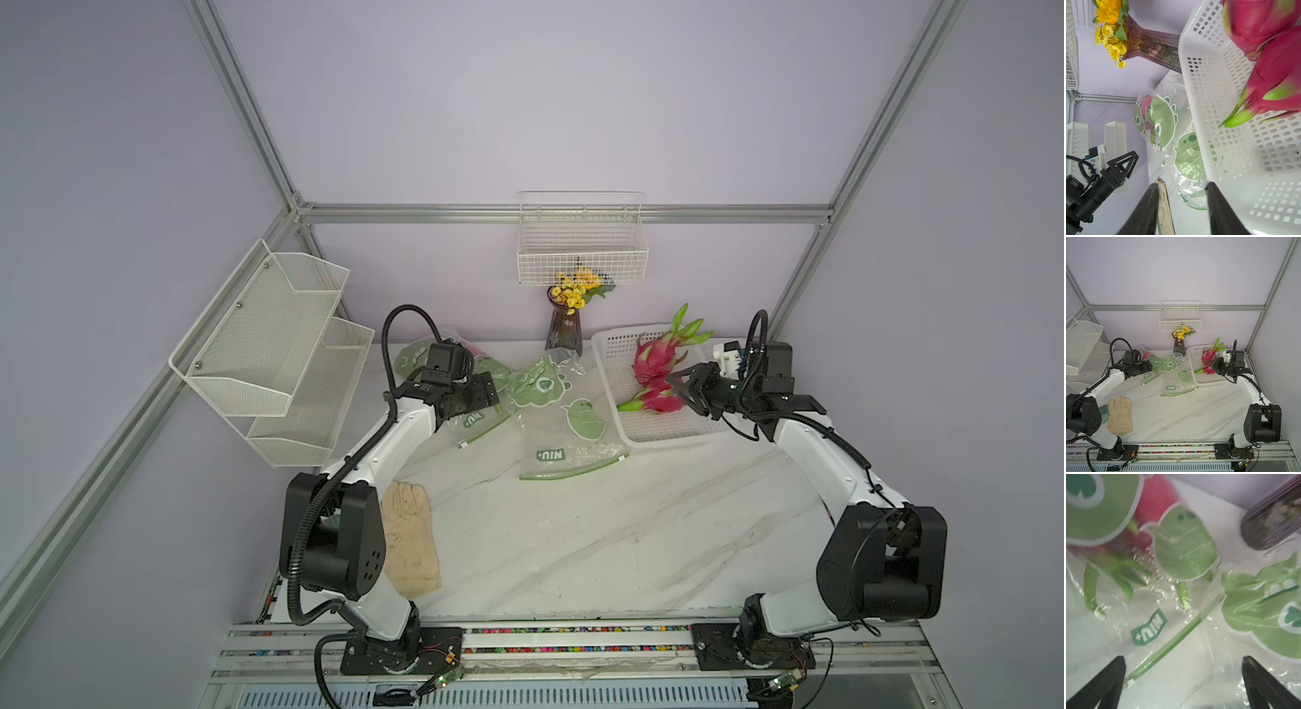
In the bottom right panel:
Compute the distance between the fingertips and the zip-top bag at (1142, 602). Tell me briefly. The fingertips are 15.7 cm from the zip-top bag at (1142, 602).
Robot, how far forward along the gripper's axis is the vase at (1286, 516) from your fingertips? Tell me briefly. 21.7 cm forward.
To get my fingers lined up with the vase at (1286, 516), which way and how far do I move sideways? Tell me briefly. Should be 18.9 cm to the right.
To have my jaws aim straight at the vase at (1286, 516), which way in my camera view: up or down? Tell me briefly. The gripper should go up.
